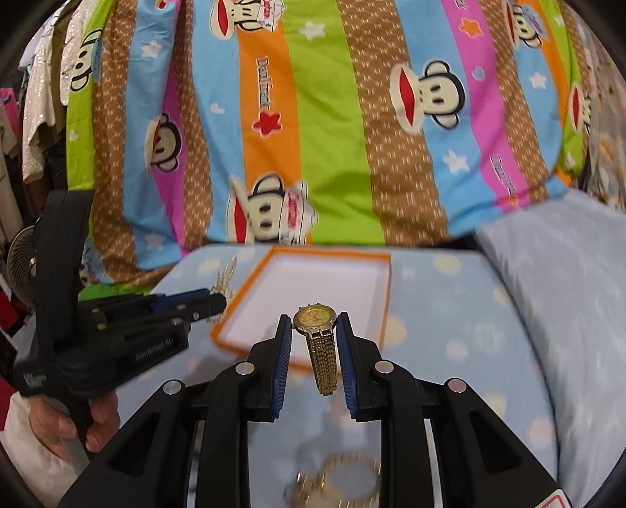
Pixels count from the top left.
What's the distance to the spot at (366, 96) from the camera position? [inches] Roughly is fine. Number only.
18

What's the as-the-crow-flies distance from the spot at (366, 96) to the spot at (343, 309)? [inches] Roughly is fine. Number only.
18

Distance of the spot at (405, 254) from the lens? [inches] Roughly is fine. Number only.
16

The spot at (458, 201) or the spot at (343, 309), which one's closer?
spot at (343, 309)

